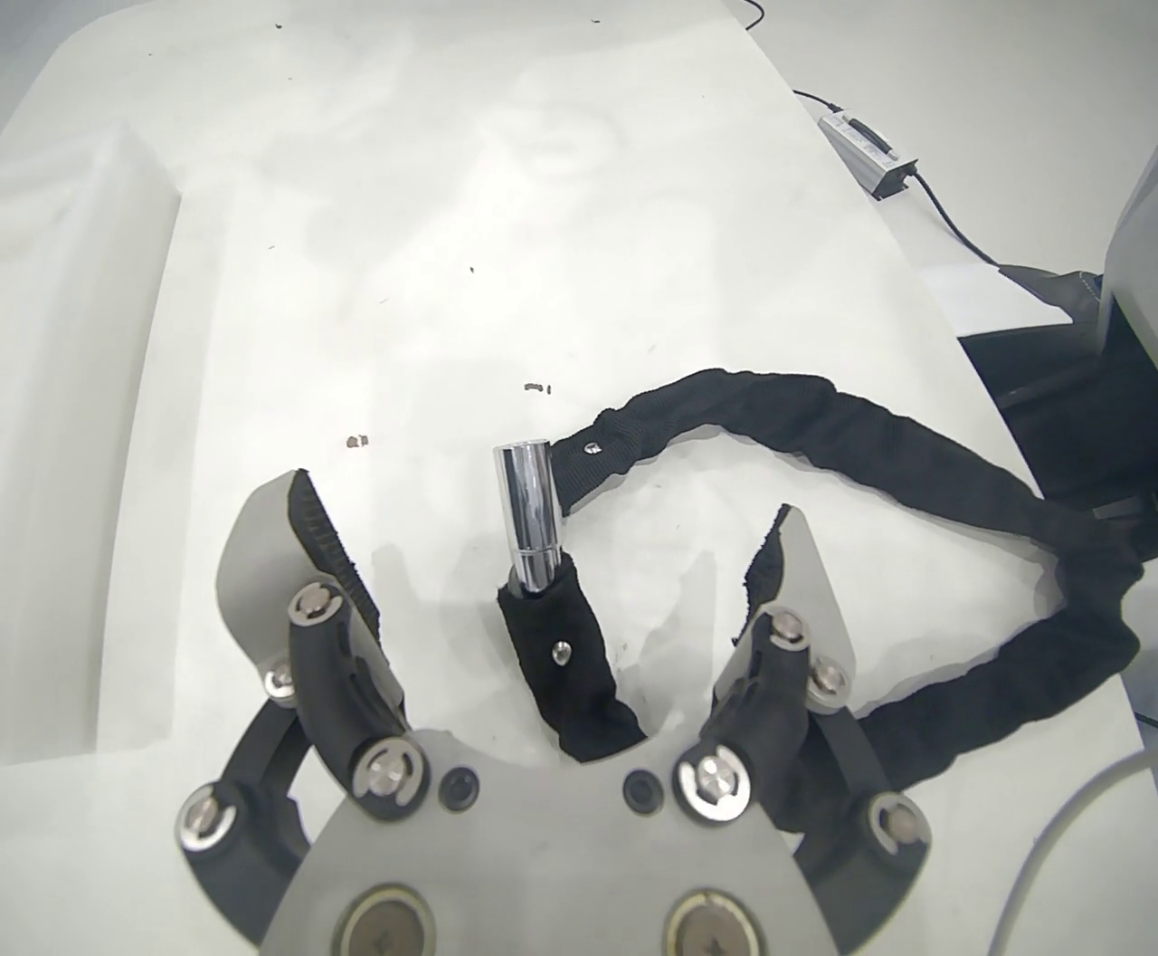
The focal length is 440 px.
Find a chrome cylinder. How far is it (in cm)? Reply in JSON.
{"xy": [532, 516], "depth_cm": 12.0}
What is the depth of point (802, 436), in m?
0.171
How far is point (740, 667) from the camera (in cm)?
8.2
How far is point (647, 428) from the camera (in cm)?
17.0
